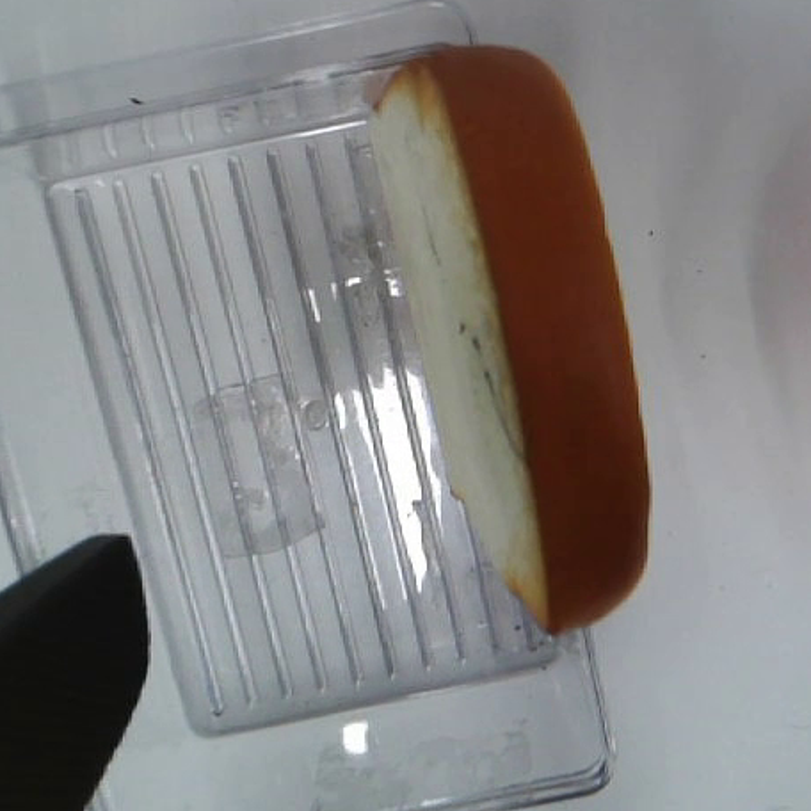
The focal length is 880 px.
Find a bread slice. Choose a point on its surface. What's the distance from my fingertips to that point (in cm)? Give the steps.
Where the fingertips would meet: at (490, 591), depth ≈ 12.1 cm
Bread slice: at (507, 271), depth ≈ 12.0 cm
Forward = object depth - fingertip depth = 12.0 - 12.1 = -0.1 cm
Right of the fingertips ≈ 0.2 cm
Down from the fingertips ≈ -4.4 cm
Straight-line distance = sqrt(forward^2 + right^2 + down^2) = sqrt((-0.1)^2 + 0.2^2 + (-4.4)^2) = 4.4 cm
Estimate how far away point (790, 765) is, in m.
0.282
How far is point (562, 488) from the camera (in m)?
0.127
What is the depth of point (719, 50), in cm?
25.1
